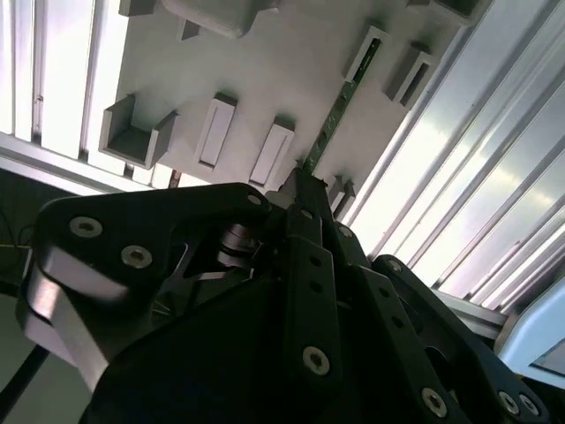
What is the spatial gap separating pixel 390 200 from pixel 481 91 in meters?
0.108

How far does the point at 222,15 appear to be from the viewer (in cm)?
11.1

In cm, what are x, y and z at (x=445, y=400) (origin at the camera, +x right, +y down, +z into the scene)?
(3.2, 3.8, 6.8)

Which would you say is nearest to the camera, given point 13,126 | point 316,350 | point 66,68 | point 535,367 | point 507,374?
point 316,350

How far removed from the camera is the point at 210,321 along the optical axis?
0.235ft

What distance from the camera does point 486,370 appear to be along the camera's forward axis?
0.087 metres

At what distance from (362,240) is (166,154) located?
0.634 feet

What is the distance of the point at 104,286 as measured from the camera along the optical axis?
0.223ft

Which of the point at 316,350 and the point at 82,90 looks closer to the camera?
the point at 316,350

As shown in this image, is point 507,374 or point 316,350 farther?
point 507,374

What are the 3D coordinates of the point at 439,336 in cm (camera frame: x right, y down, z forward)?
(4.6, 3.7, 10.2)

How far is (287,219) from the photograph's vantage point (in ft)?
0.397

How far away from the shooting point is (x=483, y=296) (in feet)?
1.190

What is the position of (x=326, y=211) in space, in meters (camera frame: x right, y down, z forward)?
(0.018, 0.001, 0.143)

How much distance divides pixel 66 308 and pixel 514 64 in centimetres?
30.0

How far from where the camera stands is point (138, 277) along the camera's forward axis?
0.069 meters

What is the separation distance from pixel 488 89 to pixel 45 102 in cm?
34.3

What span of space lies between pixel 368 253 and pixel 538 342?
0.641 feet

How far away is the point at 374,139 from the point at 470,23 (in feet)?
0.324

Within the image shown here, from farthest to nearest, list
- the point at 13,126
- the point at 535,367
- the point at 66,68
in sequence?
the point at 535,367, the point at 13,126, the point at 66,68

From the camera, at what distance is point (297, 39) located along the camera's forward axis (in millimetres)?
238

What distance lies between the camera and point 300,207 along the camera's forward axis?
0.443 ft

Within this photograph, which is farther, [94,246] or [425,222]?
[425,222]
